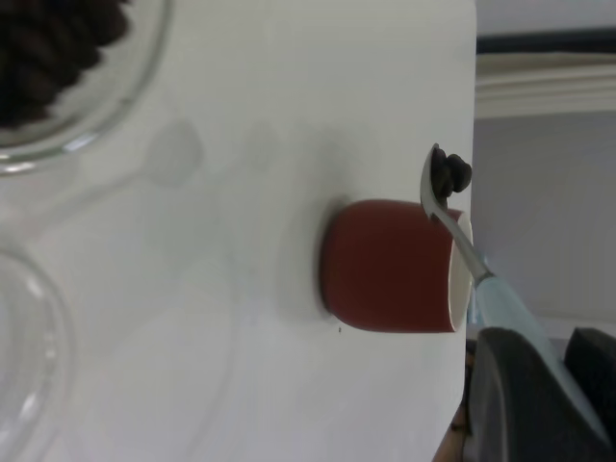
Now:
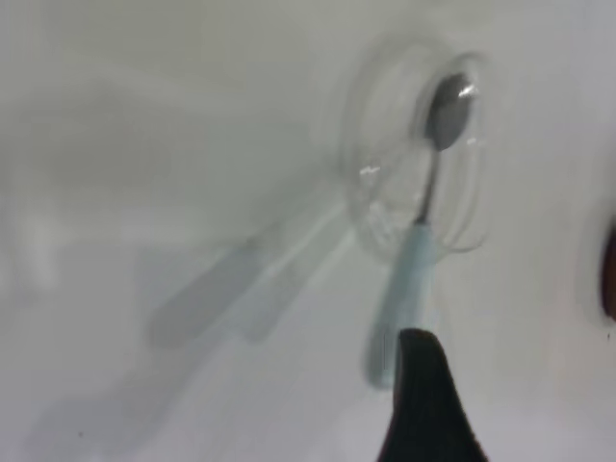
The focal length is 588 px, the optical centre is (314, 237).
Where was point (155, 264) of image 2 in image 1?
out of view
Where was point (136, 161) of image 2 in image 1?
out of view
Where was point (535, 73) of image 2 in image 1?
[157, 121]
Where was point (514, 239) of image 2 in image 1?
[171, 330]
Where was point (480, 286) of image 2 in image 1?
[124, 418]
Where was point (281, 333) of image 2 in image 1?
out of view
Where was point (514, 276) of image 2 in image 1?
[182, 369]
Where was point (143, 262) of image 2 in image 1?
out of view
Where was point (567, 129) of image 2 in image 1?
[231, 161]
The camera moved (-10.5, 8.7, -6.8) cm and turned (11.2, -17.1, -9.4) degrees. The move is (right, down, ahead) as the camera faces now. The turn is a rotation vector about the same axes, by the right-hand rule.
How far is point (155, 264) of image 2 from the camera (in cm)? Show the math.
Match in image 1: out of view, so can't triangulate
Depth by eye ~ 16.5 cm
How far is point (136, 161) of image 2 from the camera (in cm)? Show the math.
Match in image 1: out of view, so can't triangulate
Depth by eye ~ 15.7 cm
